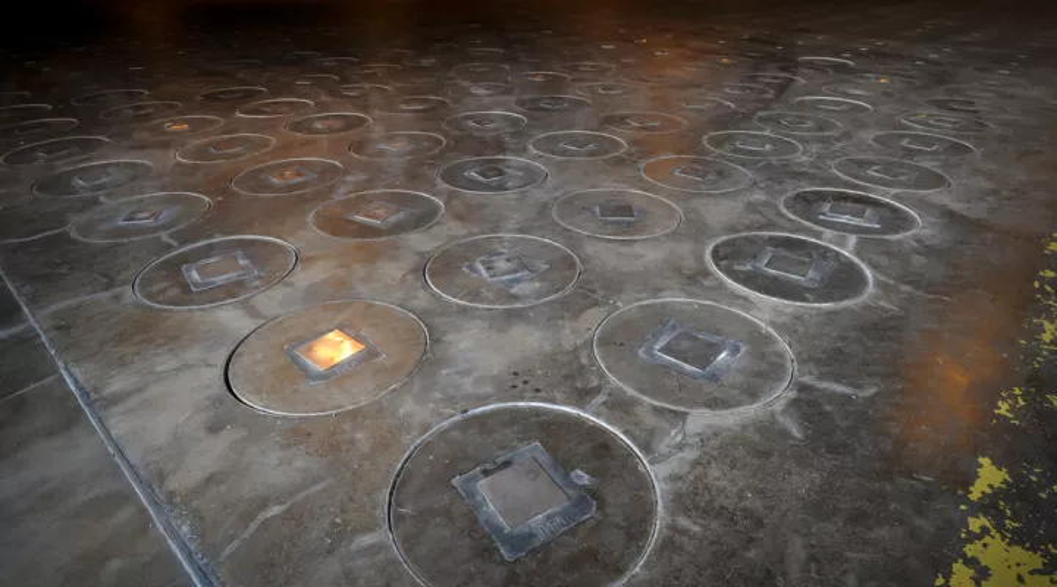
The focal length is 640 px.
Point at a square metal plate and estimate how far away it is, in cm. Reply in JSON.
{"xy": [524, 499], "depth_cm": 238.2}
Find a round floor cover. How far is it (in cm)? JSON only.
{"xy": [326, 358], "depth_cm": 303.5}
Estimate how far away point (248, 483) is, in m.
2.467
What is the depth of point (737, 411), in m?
2.762
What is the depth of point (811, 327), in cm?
326.4
